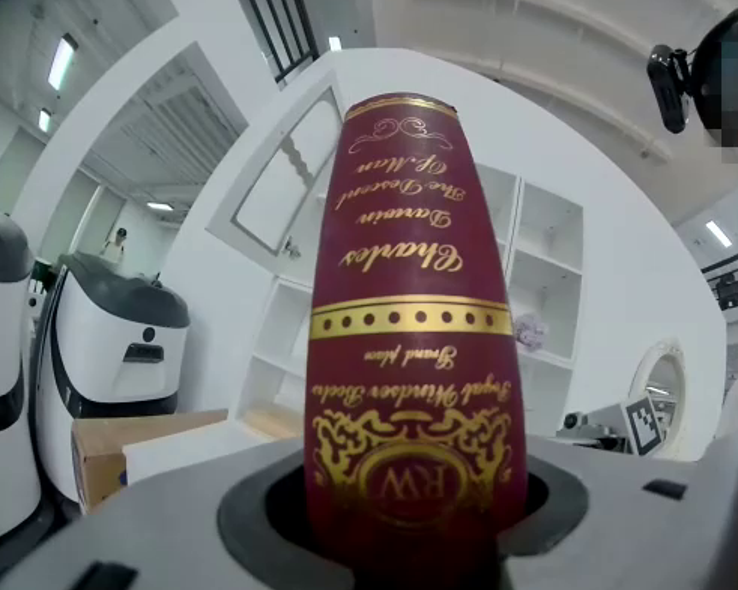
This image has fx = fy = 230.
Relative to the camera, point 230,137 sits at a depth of 58 inches.
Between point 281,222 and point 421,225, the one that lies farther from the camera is point 281,222.
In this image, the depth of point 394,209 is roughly 3 inches.
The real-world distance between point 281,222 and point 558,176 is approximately 54 inches.
